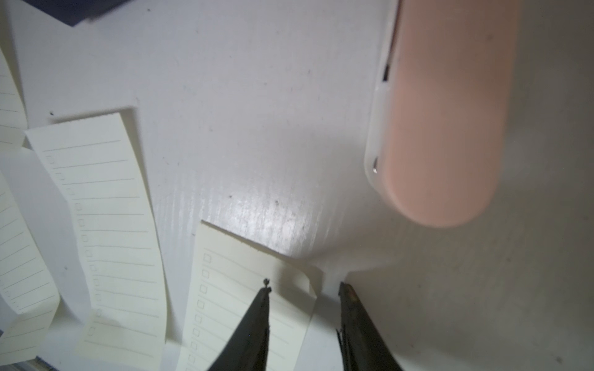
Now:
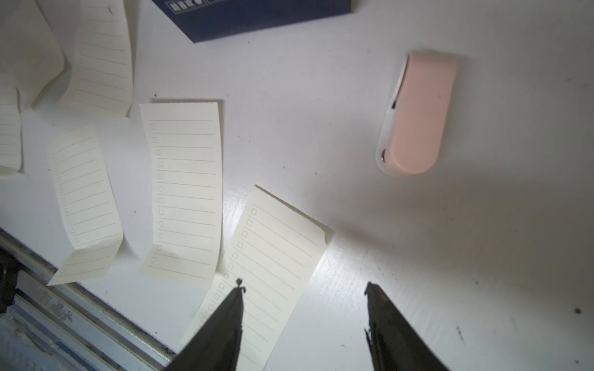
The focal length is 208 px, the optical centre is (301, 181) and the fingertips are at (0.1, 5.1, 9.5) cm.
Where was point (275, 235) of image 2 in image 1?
[239, 288]
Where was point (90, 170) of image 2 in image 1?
[6, 221]
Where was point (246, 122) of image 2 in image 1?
[169, 136]
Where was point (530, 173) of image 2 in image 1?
out of view
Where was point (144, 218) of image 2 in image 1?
[76, 276]
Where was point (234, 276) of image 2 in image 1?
[205, 346]
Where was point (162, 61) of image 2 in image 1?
[46, 62]
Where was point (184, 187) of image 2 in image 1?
[111, 234]
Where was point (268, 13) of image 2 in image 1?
out of view
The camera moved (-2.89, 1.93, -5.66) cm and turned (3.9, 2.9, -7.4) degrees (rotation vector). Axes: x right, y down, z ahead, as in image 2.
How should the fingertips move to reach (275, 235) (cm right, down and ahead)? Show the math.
In image 1: (239, 288)
Lens distortion: small
Without the rotation = (239, 288) rotated by (-3.9, -2.9, 7.4) degrees = (210, 299)
Disparity in x = 210 - 275 = -65 px
Pixels from centre = 210 - 301 = -91 px
Depth = (focal length × move right - pixels from centre × move ahead) / disparity = (208 × (-2.89) - (-91) × (-5.66)) / (-65) = (-601.12 - 515.06) / (-65) = -1116.18 / (-65) = 17.2 cm
Right of the camera ≈ -2.2 cm
Down from the camera ≈ 4.1 cm
Offset = (right, down, depth) - fingertips = (-2.2, 4.1, 17.2) - (0.1, 5.1, 9.5) = (-2.3, -1.0, 7.7) cm
Would closing now pinch that exact spot? no
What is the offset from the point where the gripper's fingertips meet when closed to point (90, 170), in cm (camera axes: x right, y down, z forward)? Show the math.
In image 1: (6, 221)
Lens distortion: small
Without the rotation = (6, 221) rotated by (-3.9, -2.9, 7.4) degrees = (-35, 197)
Disparity in x = -35 - 90 = -125 px
Pixels from centre = -35 - 301 = -336 px
Depth = (focal length × move right - pixels from centre × move ahead) / disparity = (208 × (-2.89) - (-336) × (-5.66)) / (-125) = (-601.12 - 1901.76) / (-125) = -2502.88 / (-125) = 20.0 cm
Right of the camera = (x - centre x) × depth / focal length = (90 - 301) × 20.0 / 208 = -20.3 cm
Down from the camera = (y - centre y) × depth / focal length = (170 - 181) × 20.0 / 208 = -1.1 cm
Offset = (right, down, depth) - fingertips = (-20.3, -1.1, 20.0) - (0.1, 5.1, 9.5) = (-20.4, -6.2, 10.5) cm
Would closing now pinch that exact spot? no
